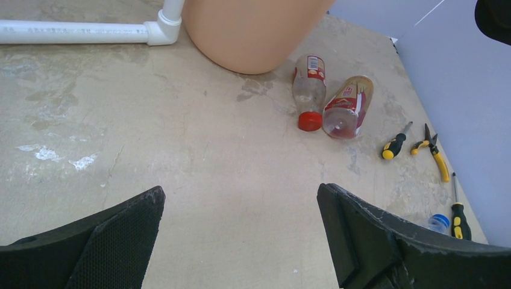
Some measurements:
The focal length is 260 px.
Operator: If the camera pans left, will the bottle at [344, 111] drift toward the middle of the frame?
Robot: no
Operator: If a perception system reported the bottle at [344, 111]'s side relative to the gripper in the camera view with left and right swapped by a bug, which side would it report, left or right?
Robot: left
